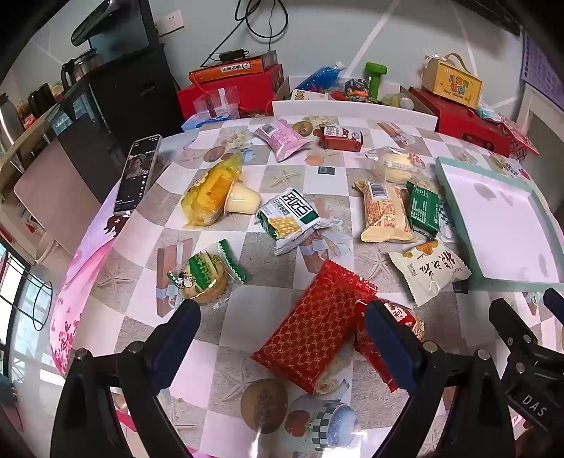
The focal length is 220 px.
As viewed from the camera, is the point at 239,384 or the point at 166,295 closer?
the point at 239,384

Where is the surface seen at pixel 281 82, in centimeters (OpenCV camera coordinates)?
(0.3, -52.9, 57.6)

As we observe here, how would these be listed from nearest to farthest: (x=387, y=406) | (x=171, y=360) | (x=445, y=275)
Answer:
(x=171, y=360) → (x=387, y=406) → (x=445, y=275)

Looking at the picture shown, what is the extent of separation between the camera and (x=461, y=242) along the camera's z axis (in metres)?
0.198

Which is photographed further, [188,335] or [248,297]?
[248,297]

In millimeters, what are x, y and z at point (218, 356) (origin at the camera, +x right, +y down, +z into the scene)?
(-57, 104, 173)

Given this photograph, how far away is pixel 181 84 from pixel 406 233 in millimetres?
905

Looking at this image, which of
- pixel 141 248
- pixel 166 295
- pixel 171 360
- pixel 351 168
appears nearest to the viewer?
pixel 171 360

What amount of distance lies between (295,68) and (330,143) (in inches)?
19.45

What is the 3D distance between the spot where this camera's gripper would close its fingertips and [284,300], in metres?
0.072

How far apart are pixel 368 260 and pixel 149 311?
0.244 meters

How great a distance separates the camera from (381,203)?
21.2 cm

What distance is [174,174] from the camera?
0.322 m

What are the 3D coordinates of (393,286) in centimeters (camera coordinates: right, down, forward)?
(11.2, 4.4, 19.3)

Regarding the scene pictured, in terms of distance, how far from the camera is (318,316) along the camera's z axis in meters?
0.178

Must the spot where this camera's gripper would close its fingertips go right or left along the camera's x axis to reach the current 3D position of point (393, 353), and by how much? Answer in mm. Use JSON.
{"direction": "right", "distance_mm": 46}

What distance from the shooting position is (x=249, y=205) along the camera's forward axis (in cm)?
25.1

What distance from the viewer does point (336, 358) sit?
16.2 centimetres

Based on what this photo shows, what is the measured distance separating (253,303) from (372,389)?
13.7 centimetres

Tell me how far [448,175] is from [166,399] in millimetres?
498

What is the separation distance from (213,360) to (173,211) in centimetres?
21.2

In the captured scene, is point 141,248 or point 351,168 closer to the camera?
point 141,248

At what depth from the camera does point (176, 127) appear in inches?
21.46

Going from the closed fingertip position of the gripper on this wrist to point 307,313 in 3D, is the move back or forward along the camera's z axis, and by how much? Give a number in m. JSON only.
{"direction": "forward", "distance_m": 0.050}

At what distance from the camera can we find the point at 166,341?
0.070 metres

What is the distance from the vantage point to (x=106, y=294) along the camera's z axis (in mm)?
181

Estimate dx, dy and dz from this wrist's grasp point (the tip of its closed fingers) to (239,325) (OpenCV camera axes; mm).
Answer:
(-38, 42, 58)
